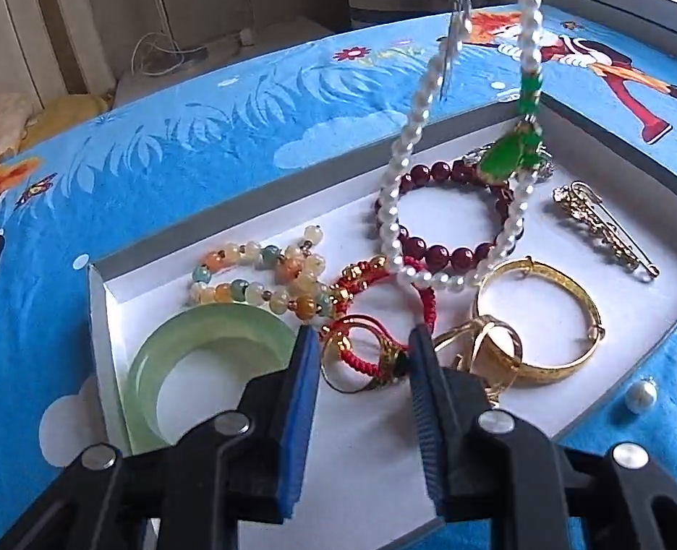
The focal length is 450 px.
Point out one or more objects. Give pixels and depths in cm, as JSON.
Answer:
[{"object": "tray", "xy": [641, 334], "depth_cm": 16.6}]

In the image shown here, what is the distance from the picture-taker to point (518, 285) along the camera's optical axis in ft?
0.639

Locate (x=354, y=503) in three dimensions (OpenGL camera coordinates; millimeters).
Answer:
(5, -81, -143)

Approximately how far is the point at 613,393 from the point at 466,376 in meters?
0.078

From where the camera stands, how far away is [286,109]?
1.124ft

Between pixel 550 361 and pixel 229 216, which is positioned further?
pixel 229 216

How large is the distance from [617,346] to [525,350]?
4.3 centimetres

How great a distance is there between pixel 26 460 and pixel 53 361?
0.058 metres

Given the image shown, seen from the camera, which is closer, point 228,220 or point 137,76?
point 228,220

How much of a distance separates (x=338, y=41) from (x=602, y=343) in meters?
0.410

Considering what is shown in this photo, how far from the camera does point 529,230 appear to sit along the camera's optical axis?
0.711ft

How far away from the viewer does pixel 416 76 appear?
35.9cm

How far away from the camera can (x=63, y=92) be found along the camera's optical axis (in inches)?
35.23

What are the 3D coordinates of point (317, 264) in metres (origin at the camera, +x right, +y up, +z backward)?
(-0.010, 0.005, -0.211)

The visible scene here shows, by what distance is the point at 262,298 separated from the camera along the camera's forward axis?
0.181 m

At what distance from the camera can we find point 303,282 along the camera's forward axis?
0.204 meters

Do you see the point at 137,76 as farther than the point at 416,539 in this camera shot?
Yes

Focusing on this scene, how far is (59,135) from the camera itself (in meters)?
0.389
